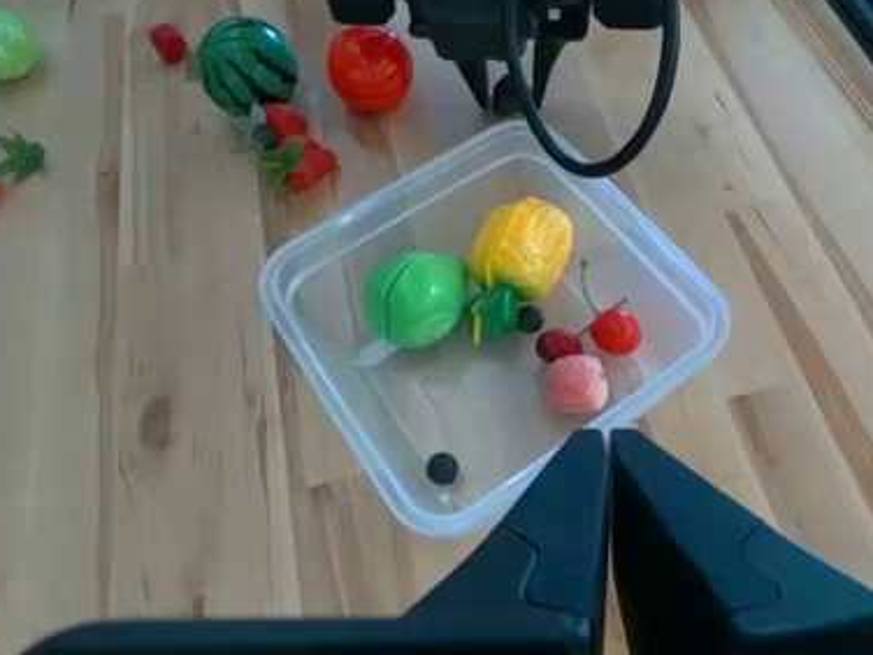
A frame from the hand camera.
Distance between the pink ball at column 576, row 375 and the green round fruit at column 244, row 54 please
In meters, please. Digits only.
0.280
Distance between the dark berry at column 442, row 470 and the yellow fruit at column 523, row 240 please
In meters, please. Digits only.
0.122
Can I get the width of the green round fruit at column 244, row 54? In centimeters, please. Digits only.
5.8
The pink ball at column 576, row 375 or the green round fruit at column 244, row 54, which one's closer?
pink ball
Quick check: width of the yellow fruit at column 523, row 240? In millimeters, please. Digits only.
48
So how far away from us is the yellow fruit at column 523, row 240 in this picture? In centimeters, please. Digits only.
39.2
